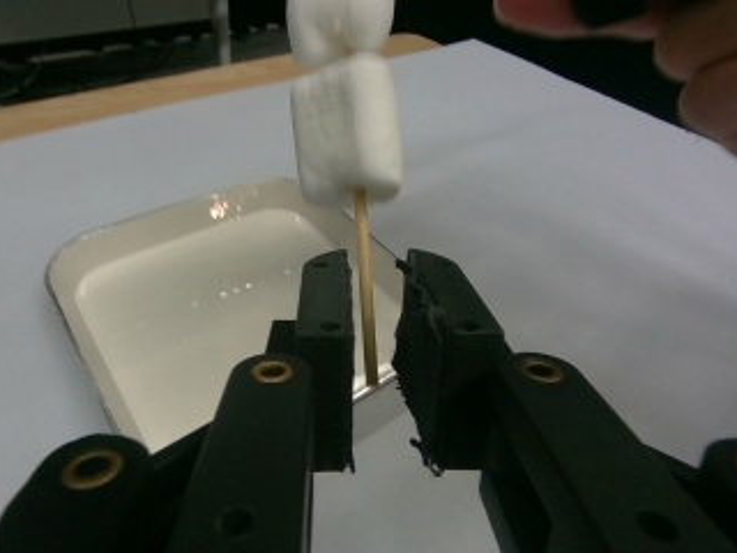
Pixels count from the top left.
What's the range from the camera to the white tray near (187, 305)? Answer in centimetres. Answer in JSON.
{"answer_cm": 24}

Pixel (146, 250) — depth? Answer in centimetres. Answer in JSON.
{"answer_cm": 26}

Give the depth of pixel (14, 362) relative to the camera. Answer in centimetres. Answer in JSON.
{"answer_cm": 20}

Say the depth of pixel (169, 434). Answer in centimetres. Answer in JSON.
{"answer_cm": 19}

